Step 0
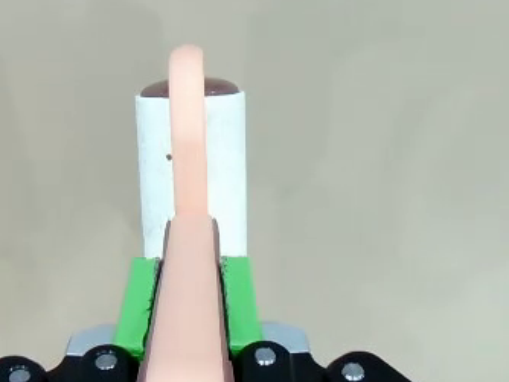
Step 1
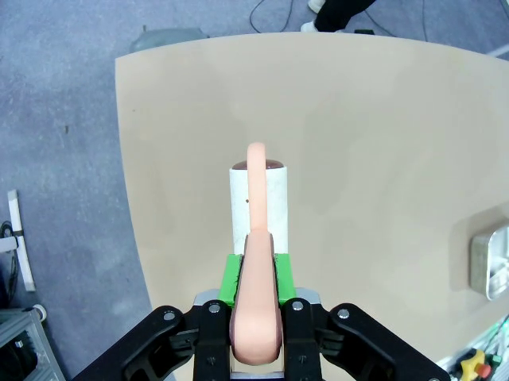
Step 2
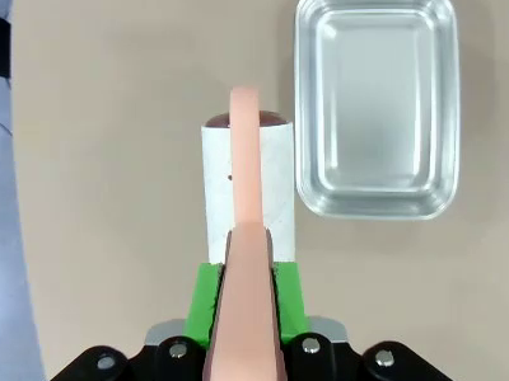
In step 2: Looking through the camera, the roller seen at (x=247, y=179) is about 16.9 centimetres away.
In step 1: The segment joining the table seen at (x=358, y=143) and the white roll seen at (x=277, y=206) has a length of 24.1 centimetres.
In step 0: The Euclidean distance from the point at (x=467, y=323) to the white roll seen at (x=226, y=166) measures 33.0 centimetres.
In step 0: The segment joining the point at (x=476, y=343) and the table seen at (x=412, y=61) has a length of 24.4 centimetres.
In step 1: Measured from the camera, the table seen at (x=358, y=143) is 38.4 centimetres away.
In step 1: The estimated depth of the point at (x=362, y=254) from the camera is 38.2 centimetres.
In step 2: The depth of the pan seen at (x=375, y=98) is 39.4 centimetres.
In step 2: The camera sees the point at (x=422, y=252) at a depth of 40.7 centimetres.
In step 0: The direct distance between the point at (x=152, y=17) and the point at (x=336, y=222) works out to 18.6 centimetres.
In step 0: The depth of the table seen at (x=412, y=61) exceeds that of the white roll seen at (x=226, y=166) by 20.3 centimetres.
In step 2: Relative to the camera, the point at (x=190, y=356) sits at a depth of 10.5 centimetres.
